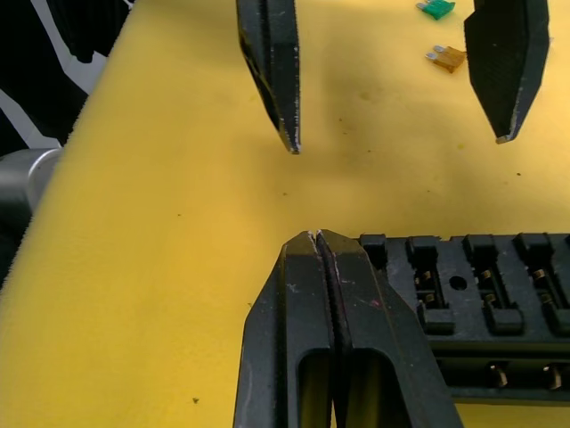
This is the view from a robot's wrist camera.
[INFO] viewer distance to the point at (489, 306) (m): 0.090
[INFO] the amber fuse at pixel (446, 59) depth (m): 0.173
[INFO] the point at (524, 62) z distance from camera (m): 0.103
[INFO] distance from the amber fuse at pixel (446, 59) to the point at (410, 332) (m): 0.159
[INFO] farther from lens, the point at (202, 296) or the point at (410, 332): point at (202, 296)
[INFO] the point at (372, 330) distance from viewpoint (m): 0.060
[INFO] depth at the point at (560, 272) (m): 0.092
